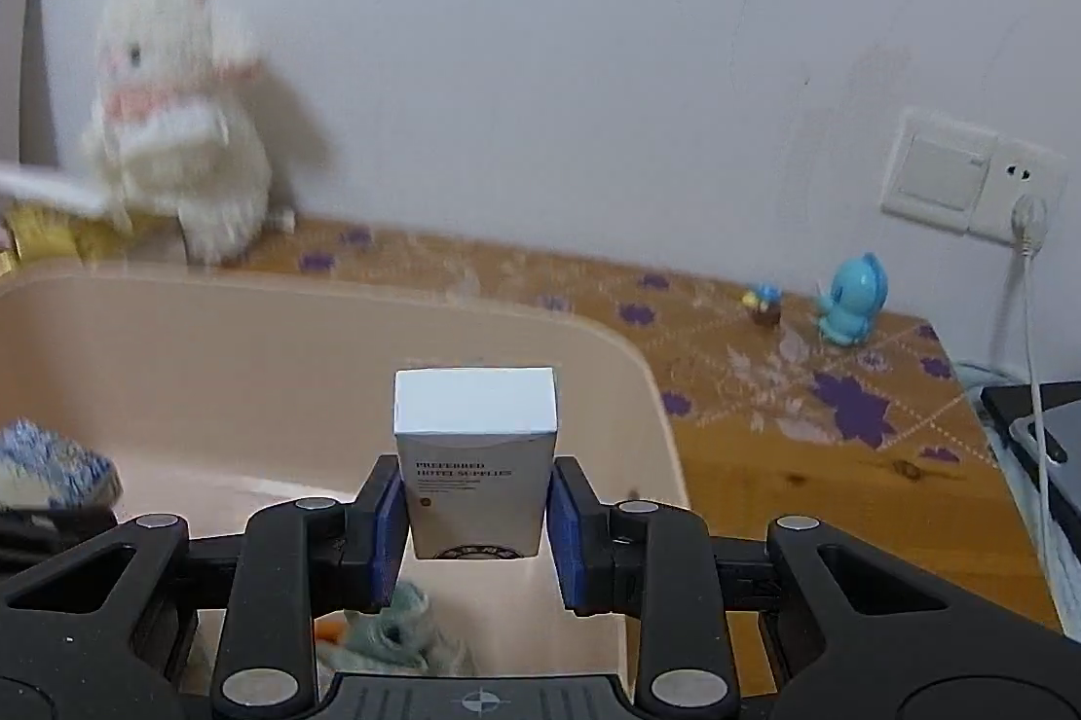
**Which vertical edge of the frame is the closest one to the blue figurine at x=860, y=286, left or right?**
right

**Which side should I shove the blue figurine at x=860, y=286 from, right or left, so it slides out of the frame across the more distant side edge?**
right

